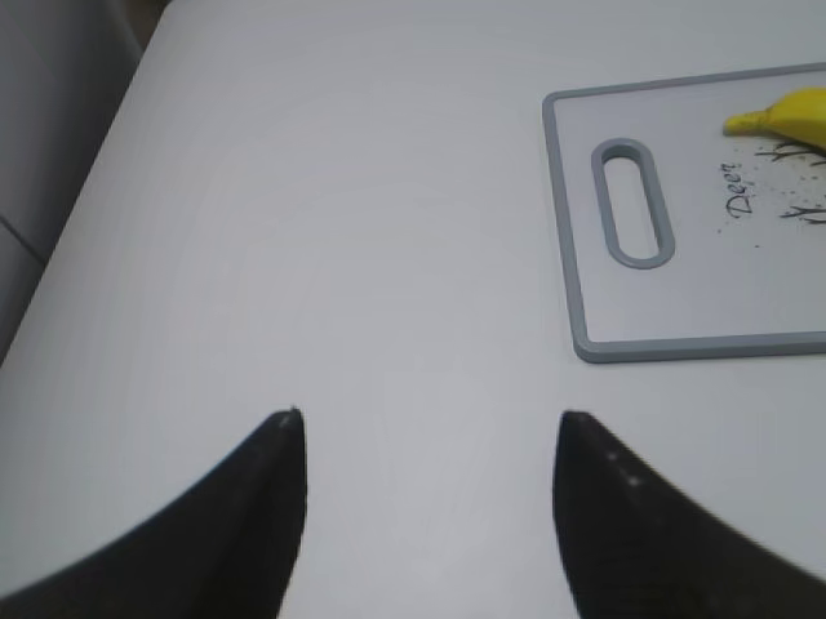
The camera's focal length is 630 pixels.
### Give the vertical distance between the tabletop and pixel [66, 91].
approx. 0.027 m

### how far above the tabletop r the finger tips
approx. 0.216 m

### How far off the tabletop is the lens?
approx. 0.332 m

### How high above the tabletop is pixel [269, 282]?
approx. 0.000 m

